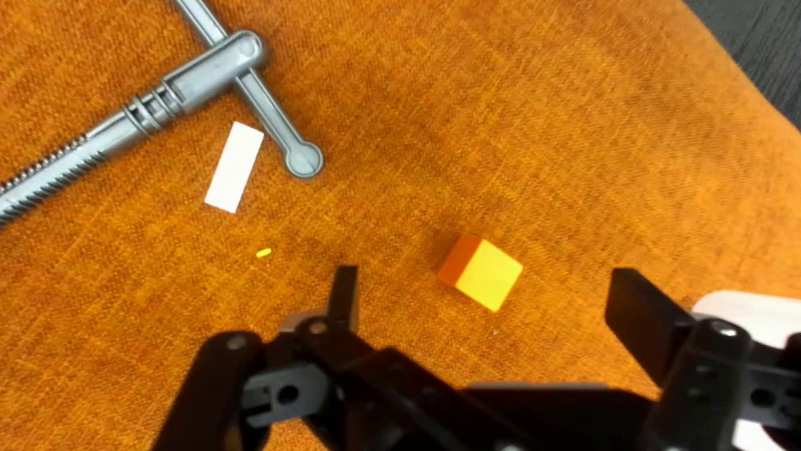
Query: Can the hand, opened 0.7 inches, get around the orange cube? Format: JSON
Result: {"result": false}
